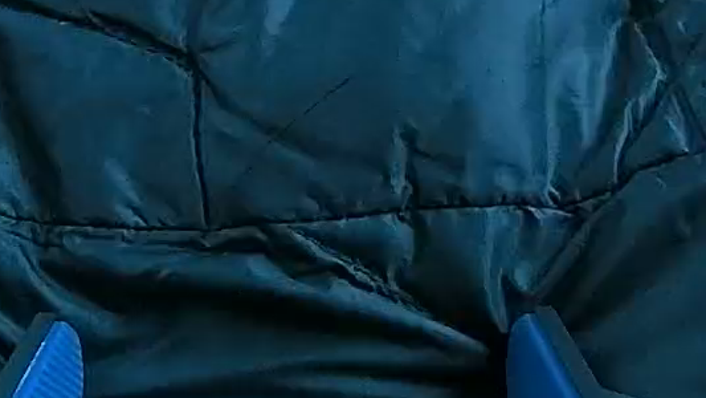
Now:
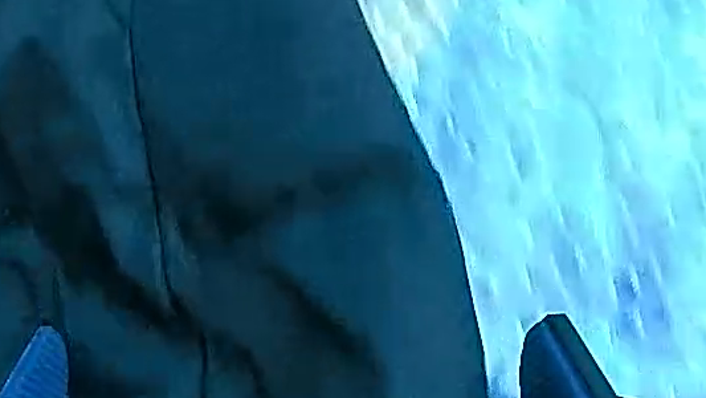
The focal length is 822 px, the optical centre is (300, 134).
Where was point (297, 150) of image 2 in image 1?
out of view
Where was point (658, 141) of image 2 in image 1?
out of view
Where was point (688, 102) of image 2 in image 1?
out of view
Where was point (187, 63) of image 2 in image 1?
out of view
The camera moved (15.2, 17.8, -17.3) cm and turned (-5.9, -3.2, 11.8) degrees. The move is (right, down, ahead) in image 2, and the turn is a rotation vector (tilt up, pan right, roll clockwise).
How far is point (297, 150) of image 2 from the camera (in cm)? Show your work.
Match in image 1: out of view, so can't triangulate
Depth ≈ 13.7 cm
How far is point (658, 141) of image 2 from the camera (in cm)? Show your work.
Match in image 1: out of view, so can't triangulate
Depth ≈ 14.8 cm
